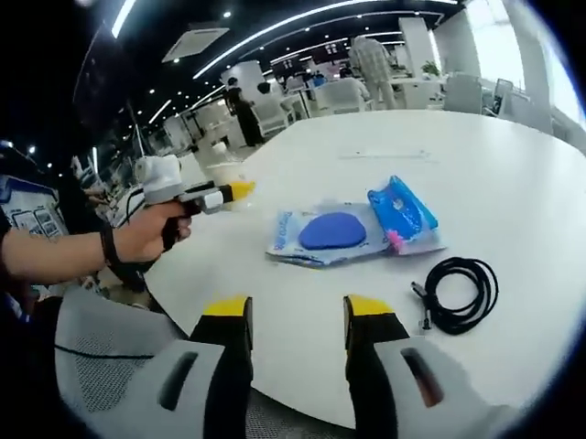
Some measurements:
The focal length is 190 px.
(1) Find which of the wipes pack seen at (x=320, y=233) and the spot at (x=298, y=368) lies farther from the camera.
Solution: wipes pack seen at (x=320, y=233)
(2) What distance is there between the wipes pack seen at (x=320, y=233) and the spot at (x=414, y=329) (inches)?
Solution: 8.2
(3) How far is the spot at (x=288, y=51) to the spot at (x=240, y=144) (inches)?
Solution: 119.2
